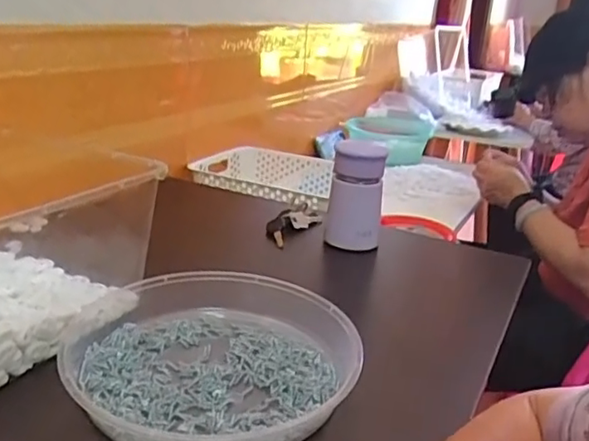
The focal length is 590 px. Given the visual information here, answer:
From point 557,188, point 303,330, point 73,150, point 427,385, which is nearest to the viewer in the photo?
point 303,330

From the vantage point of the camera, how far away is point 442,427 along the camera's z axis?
0.970m

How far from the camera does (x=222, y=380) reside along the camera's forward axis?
18.61 inches

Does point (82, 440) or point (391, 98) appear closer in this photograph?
point (82, 440)

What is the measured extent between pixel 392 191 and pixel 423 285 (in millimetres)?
618

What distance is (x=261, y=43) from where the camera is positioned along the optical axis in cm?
128.1

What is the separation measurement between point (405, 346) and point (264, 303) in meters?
0.390

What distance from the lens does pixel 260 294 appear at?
582mm

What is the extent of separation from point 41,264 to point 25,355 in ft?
0.583

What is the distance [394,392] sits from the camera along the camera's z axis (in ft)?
3.121

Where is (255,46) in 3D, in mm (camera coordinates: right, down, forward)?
(-85, -384, 1297)

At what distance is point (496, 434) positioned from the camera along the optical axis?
33.2 cm

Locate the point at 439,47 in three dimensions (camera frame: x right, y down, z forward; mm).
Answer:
(529, -632, 2146)

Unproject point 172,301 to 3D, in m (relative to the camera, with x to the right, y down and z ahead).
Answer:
(-0.120, 0.080, 0.578)

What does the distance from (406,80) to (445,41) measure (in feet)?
0.661

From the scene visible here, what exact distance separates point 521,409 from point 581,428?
4.5 centimetres

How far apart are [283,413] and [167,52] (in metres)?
0.785

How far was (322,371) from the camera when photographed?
0.491m

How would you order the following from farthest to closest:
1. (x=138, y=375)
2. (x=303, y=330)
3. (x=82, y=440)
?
1. (x=303, y=330)
2. (x=138, y=375)
3. (x=82, y=440)

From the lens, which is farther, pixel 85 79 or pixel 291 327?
pixel 85 79

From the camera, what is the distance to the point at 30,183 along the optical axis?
2.666 ft

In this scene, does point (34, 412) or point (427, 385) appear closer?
point (34, 412)

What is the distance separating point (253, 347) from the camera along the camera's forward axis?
0.521 meters
